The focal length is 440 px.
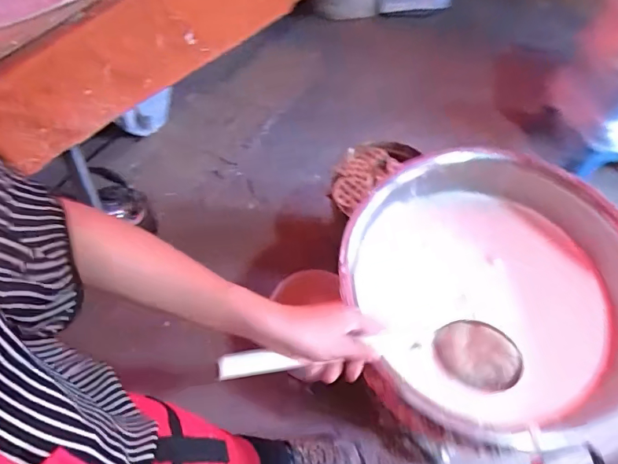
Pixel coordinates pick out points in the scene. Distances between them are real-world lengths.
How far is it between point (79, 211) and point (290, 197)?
1.344m

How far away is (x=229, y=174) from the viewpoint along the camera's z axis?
1743 millimetres

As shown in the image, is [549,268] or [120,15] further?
[120,15]

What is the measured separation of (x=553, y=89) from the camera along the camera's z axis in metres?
1.863

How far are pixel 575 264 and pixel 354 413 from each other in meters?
0.714

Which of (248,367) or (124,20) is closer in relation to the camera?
(248,367)

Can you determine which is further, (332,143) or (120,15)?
(332,143)

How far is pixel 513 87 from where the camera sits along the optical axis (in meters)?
1.941

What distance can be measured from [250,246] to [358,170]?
1.947 ft

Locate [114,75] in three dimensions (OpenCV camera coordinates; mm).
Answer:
(-457, -369, 1044)

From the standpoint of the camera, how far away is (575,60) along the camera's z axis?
72.29 inches

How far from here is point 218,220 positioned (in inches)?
65.85

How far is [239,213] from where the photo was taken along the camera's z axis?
1.701 metres

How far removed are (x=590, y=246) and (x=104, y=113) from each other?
42.52 inches

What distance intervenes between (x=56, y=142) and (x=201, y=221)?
0.693 m

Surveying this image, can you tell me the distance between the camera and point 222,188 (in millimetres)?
1728

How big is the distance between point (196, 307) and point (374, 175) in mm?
886

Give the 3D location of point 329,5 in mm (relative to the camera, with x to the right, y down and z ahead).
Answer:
(107, -1212, 2374)

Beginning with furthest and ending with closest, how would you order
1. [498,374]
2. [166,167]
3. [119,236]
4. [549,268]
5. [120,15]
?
[166,167], [120,15], [549,268], [498,374], [119,236]

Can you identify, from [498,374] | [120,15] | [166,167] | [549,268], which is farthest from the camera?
[166,167]

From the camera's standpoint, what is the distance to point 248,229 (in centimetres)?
167.5

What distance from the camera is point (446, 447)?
46.49 inches

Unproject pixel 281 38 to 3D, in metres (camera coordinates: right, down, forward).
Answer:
(-0.131, -0.905, 2.083)
